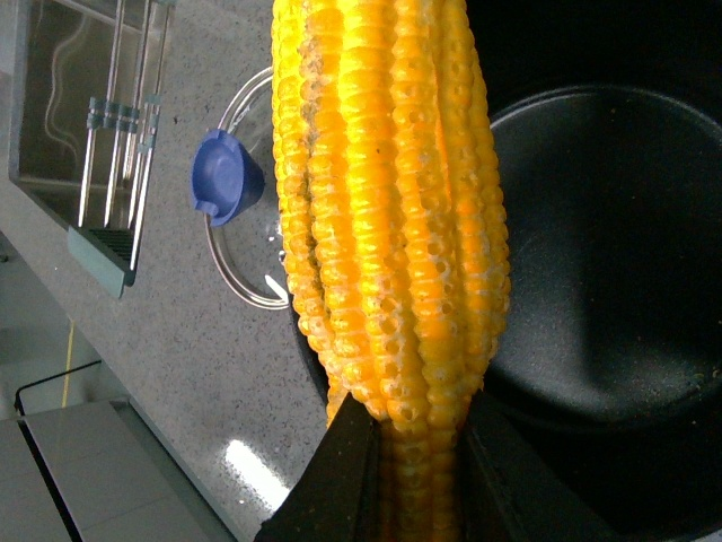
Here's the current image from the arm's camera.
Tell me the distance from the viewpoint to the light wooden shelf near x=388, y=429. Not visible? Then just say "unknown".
unknown

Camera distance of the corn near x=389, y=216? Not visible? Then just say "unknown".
7.8 cm.

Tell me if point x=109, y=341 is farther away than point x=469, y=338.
Yes.

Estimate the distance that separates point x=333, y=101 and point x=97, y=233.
57.8 cm.

